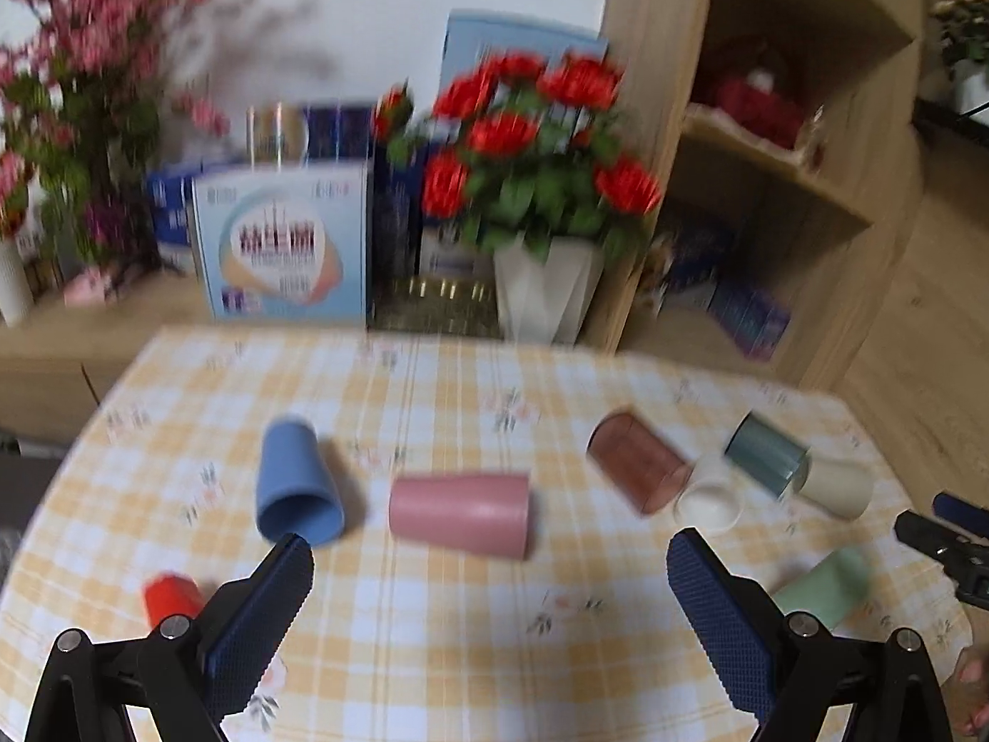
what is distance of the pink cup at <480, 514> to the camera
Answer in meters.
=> 0.311 meters, roughly.
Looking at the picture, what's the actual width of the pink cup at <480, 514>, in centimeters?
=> I'd say 5.8 centimeters.
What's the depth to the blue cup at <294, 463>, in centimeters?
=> The depth is 31.5 centimeters.
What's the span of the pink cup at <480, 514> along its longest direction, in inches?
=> It measures roughly 4.1 inches.
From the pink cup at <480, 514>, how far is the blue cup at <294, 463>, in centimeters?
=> It comes to 14.8 centimeters.
